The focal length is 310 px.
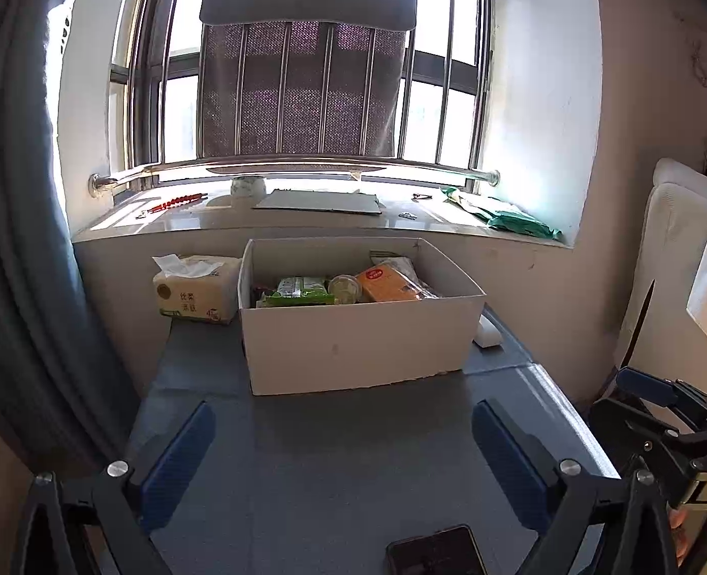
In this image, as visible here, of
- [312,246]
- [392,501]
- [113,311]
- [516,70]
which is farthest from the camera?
[516,70]

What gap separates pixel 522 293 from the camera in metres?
0.697

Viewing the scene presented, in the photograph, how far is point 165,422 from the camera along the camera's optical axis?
0.279 metres

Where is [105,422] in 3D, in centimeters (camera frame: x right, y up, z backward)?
(-56.7, -29.5, -49.4)

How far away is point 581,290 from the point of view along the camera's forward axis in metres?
0.736

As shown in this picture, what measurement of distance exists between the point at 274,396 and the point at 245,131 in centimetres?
81.2

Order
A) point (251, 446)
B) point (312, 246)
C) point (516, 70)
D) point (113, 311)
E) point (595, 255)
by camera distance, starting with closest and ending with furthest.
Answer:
point (251, 446)
point (312, 246)
point (113, 311)
point (595, 255)
point (516, 70)

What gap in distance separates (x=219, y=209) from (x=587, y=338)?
1.182m

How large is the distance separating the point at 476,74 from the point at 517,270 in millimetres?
764

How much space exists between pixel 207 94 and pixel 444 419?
40.16 inches

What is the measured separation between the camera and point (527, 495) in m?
0.063

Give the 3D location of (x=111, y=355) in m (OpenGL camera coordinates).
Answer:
(-0.560, -0.146, -0.550)

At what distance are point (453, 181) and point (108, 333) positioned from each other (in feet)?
4.068

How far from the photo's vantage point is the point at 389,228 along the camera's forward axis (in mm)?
572

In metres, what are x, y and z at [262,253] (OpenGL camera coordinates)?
(-0.140, 0.053, -0.468)

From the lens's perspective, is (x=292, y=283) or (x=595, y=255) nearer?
(x=292, y=283)

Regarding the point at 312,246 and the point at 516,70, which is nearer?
the point at 312,246

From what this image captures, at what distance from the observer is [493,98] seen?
0.920m

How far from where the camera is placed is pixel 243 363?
1.263 ft

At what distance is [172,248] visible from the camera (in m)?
0.504

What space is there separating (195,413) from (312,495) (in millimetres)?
204

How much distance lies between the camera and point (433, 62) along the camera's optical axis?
0.808 m

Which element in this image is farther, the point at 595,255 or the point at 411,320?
the point at 595,255
